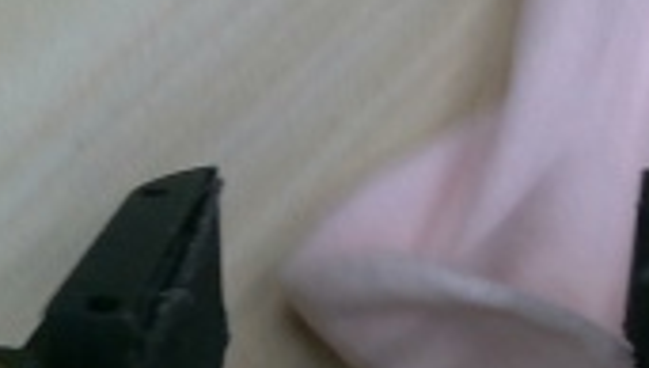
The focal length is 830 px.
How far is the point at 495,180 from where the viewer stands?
0.12 meters

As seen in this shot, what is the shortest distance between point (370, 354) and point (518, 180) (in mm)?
33

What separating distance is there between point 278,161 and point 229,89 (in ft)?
0.05

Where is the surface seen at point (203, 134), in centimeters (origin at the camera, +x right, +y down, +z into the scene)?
(-1.9, -0.8, 13.3)

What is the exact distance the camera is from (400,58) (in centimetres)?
13.7

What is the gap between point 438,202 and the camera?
0.13m

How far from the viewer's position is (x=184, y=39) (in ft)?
0.45

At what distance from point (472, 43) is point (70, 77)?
6.6cm

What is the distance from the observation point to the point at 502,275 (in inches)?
4.43

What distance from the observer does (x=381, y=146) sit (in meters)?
0.13

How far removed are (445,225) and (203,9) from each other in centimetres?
5.4

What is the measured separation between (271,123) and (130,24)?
28 mm

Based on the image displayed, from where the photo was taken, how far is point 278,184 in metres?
0.13

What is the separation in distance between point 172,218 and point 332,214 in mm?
47

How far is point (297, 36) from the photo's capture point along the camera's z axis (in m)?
0.14

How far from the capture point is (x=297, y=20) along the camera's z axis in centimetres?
13.8

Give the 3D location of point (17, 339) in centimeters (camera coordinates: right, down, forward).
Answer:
(-4.6, 2.3, 12.4)

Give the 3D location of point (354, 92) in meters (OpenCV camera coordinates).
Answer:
(0.005, -0.015, 0.136)
